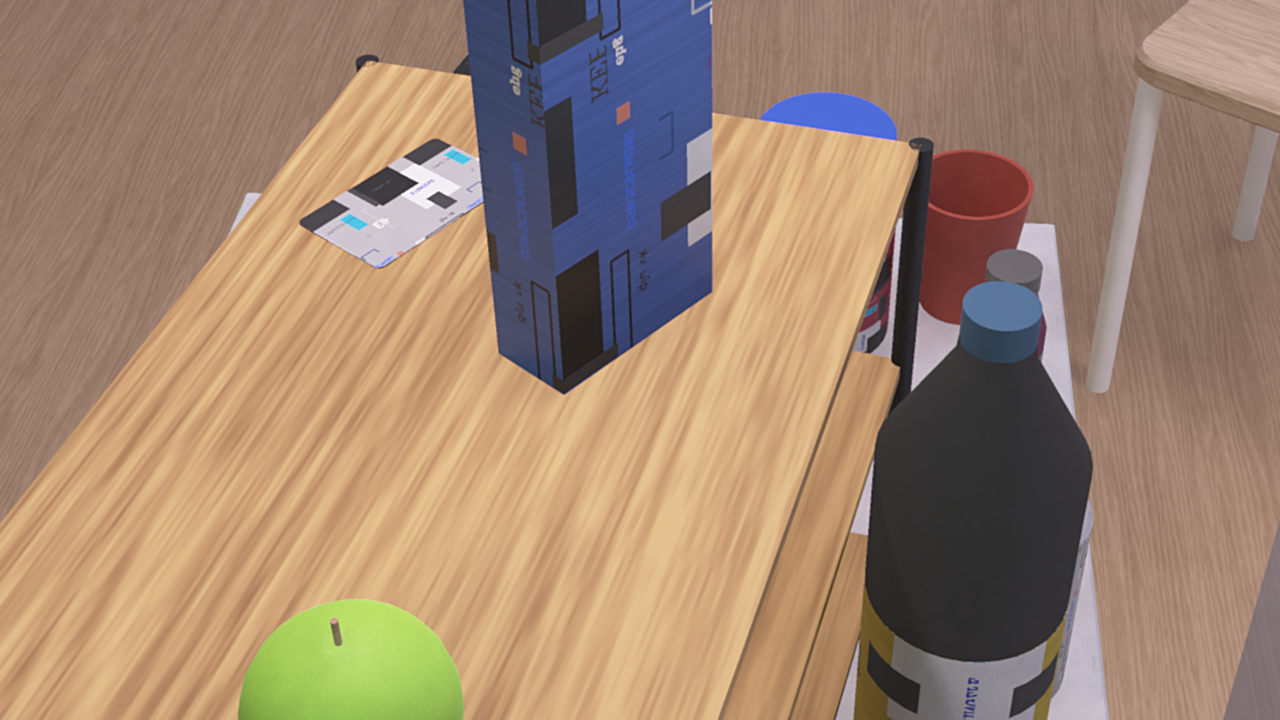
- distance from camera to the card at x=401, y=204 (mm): 832
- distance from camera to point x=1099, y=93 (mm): 2706
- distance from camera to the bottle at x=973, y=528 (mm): 724
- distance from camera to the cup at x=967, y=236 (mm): 1123
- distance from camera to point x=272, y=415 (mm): 729
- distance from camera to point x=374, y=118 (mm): 887
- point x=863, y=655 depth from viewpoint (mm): 826
